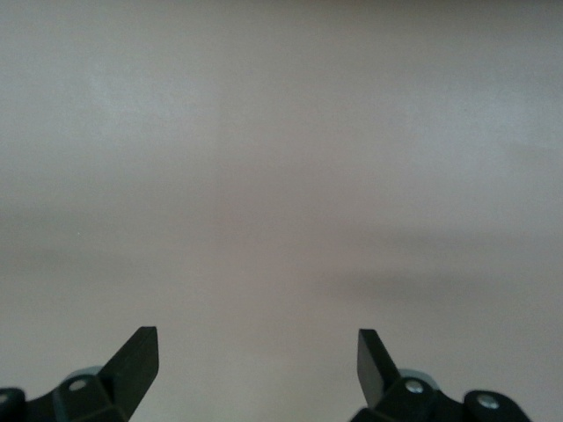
Judge whether pixel <540, 375> lies more than 12 inches away from the camera.
a: Yes
b: No
a
Judge whether pixel <147, 139> lies more than 48 inches away from the camera.
a: Yes
b: No
b
Judge whether pixel <196, 374> lies more than 10 inches away from the camera.
a: Yes
b: No
a
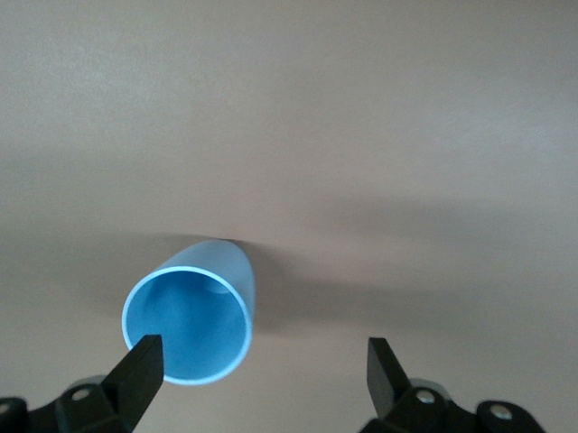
Judge whether pixel <542, 30> lies more than 5.1 inches away from the camera.
a: No
b: Yes
b
Judge whether pixel <272, 313> lies more than 20 inches away from the camera.
a: Yes
b: No
b
Judge whether pixel <554, 32> lies more than 16 inches away from the camera.
a: Yes
b: No
b
